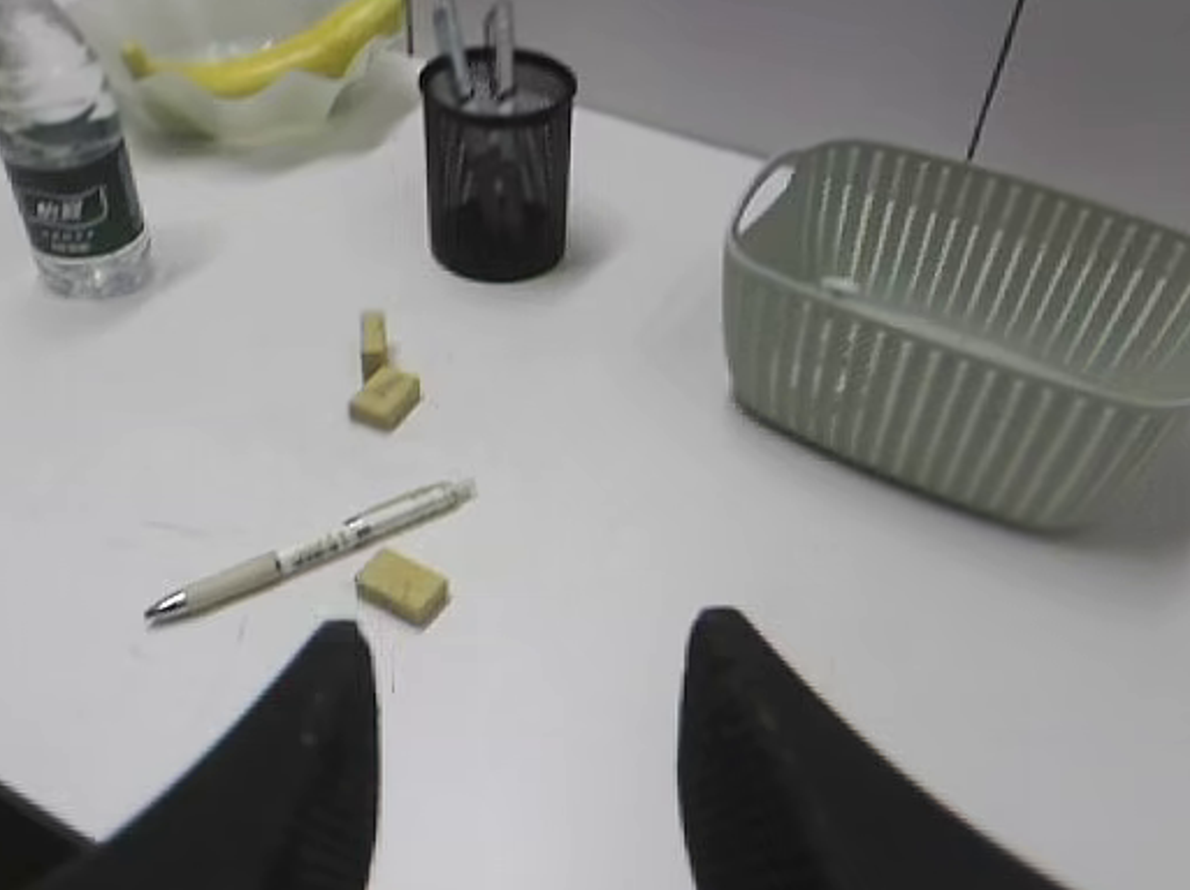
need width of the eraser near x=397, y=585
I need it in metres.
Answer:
0.022 metres.
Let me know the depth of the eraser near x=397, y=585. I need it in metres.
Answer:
0.448 metres.
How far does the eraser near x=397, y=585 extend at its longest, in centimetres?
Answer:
3.5 centimetres.
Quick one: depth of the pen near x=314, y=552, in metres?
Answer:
0.465 metres.
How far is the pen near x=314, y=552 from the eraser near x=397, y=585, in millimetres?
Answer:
42 millimetres.
